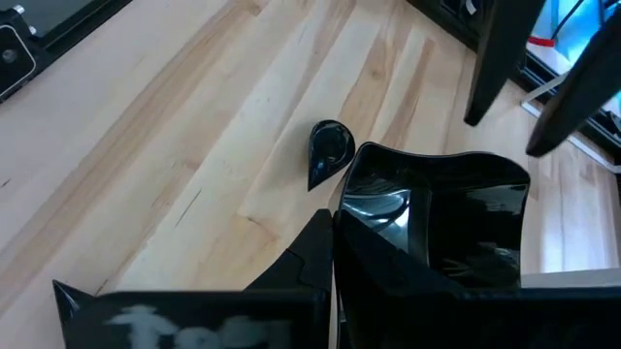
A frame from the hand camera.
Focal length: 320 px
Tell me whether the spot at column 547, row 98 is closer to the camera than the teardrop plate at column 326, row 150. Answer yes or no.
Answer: no
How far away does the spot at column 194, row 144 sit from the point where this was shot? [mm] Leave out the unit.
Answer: 273
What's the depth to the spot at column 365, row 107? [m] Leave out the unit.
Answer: 0.368
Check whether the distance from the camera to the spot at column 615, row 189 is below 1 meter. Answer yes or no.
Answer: yes
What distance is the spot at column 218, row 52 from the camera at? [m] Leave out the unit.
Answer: 0.316
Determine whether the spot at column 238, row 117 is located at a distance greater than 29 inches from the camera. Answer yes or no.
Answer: no
